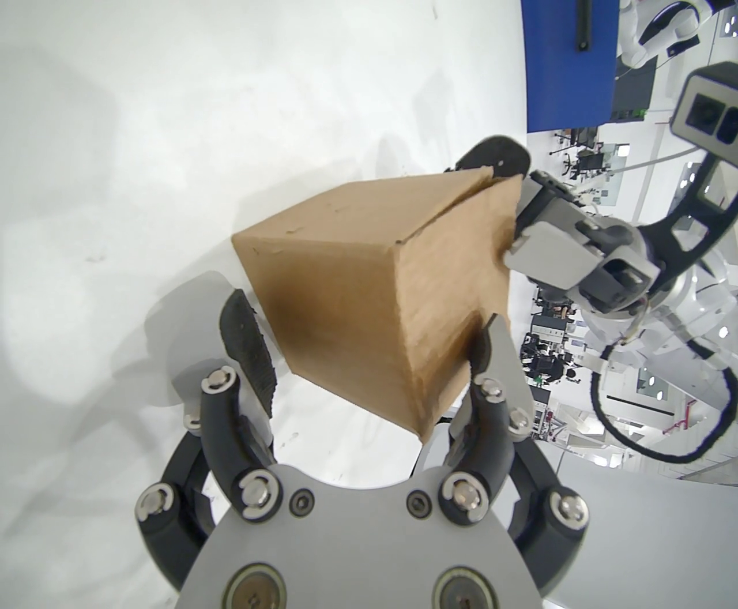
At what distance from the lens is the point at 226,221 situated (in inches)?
4.23

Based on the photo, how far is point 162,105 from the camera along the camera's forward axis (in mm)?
83

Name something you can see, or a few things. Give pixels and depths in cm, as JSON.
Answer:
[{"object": "carton", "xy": [357, 300], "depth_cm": 8.7}]

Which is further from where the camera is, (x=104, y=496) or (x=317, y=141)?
(x=317, y=141)

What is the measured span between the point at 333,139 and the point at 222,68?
0.197 feet

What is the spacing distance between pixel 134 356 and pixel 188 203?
5.6cm

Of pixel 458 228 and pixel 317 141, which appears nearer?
pixel 458 228

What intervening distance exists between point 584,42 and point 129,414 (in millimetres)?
679

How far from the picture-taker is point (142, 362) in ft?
0.307

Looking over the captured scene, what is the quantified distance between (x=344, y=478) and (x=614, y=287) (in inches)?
8.52

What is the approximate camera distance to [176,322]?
10.0 centimetres

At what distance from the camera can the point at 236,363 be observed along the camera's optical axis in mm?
89

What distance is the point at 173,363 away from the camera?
0.334 feet

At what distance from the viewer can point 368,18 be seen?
142 mm

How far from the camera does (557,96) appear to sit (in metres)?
0.440

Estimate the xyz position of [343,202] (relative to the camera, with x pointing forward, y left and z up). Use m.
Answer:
(0.117, 0.007, 0.047)

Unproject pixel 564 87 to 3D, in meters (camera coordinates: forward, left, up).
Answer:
(0.428, -0.345, 0.377)

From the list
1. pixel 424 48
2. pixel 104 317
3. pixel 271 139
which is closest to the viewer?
pixel 104 317
